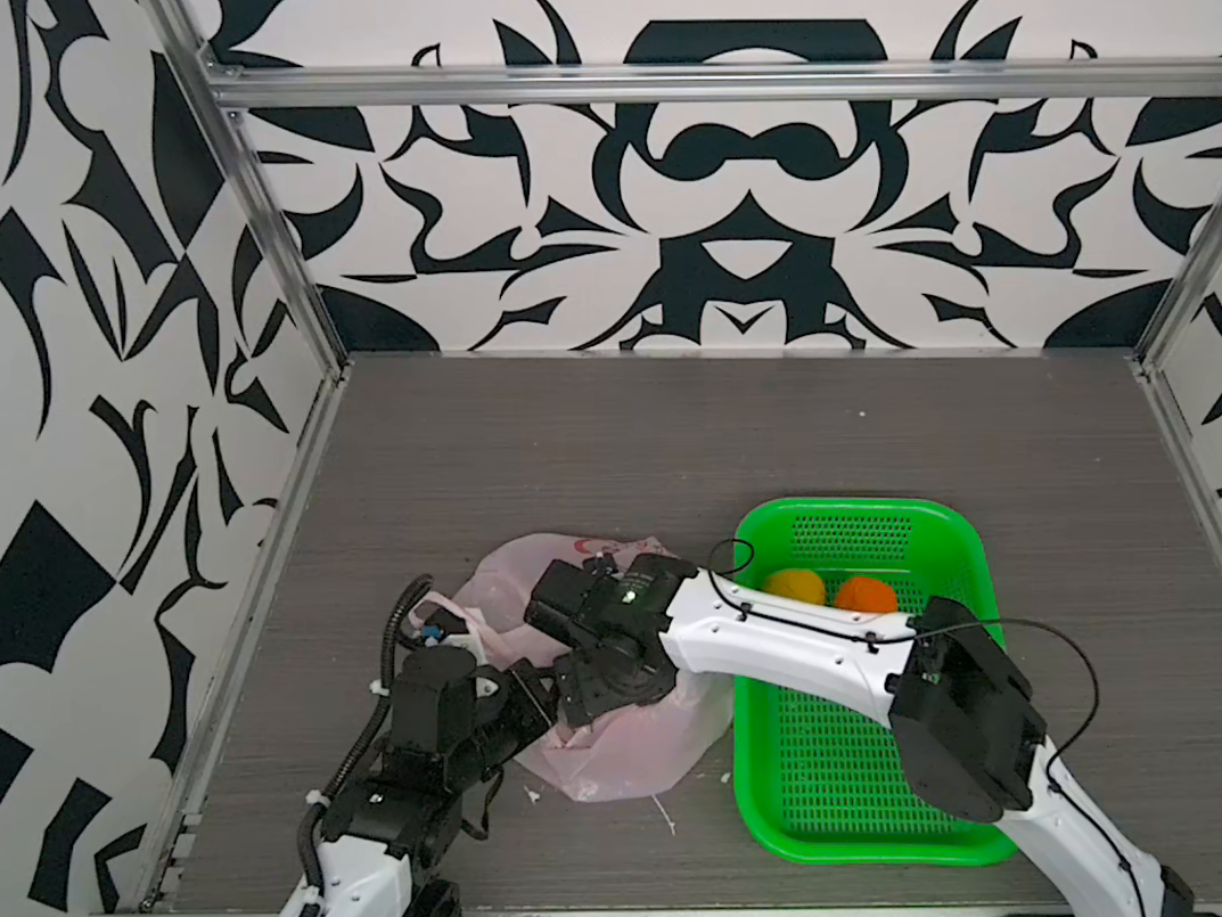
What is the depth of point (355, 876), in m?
0.560
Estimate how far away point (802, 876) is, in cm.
80.8
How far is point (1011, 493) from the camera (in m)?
1.097
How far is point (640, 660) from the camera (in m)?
0.642
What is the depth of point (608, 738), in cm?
81.5
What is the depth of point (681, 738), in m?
0.802
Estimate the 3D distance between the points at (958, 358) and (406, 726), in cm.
91.2
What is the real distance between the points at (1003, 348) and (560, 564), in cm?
83.9
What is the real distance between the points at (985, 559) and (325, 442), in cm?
87.0
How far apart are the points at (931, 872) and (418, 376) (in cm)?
91.2
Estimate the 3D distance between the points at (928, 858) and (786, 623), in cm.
27.9
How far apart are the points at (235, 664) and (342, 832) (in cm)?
49.6
